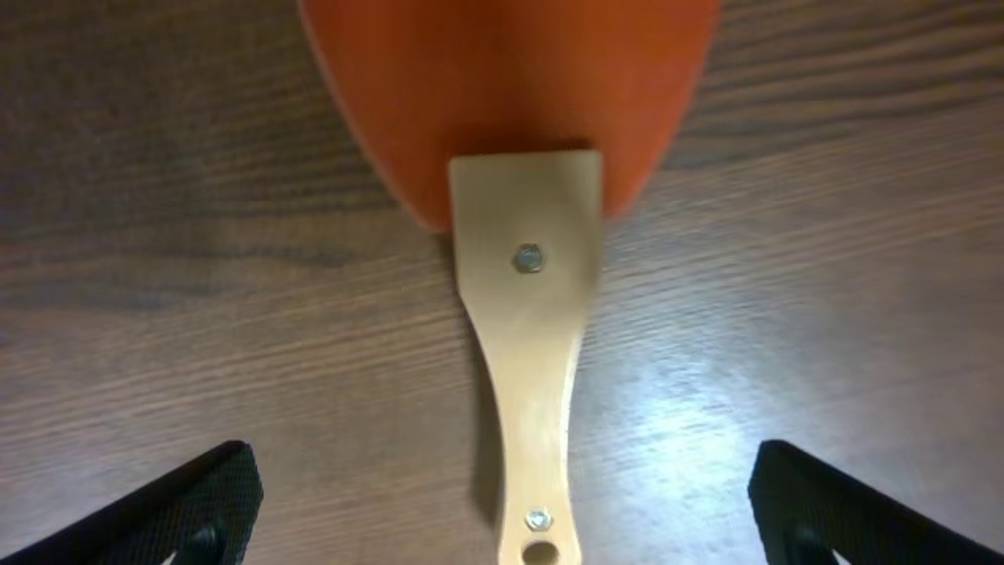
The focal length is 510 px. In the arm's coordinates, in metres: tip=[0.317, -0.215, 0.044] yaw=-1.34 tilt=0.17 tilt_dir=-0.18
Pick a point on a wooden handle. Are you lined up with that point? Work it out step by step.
Wooden handle: at (527, 195)
Spot straight below the gripper: (487, 376)
Error right in the image: about 0.009 m
Error up in the image: about 0.046 m
Image right, in the arm's axes = (cos(yaw), sin(yaw)) = (cos(-1.34), sin(-1.34)) = (0.229, -0.973)
Image up, in the arm's axes = (-sin(yaw), cos(yaw)) = (0.973, 0.229)
Move = error right * image right + error up * image up = 0.009 * (0.229, -0.973) + 0.046 * (0.973, 0.229) = (0.047, 0.002) m
Goal = tip + move = (0.317, -0.215) + (0.047, 0.002) = (0.364, -0.213) m
Distance to move = sqrt(0.047^2 + 0.002^2) = 0.047 m
Lined up (within 0.02 m)? 0.047 >= 0.02, so no
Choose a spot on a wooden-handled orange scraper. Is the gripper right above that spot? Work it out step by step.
Wooden-handled orange scraper: at (513, 99)
Spot straight below the gripper: (487, 376)
Error right in the image: about 0.007 m
Error up in the image: about 0.068 m
Image right, in the arm's axes = (cos(yaw), sin(yaw)) = (cos(-1.34), sin(-1.34)) = (0.229, -0.973)
Image up, in the arm's axes = (-sin(yaw), cos(yaw)) = (0.973, 0.229)
Move = error right * image right + error up * image up = 0.007 * (0.229, -0.973) + 0.068 * (0.973, 0.229) = (0.068, 0.009) m
Goal = tip + move = (0.317, -0.215) + (0.068, 0.009) = (0.385, -0.206) m
Distance to move = sqrt(0.068^2 + 0.009^2) = 0.069 m
Lined up (within 0.02 m)? 0.069 >= 0.02, so no
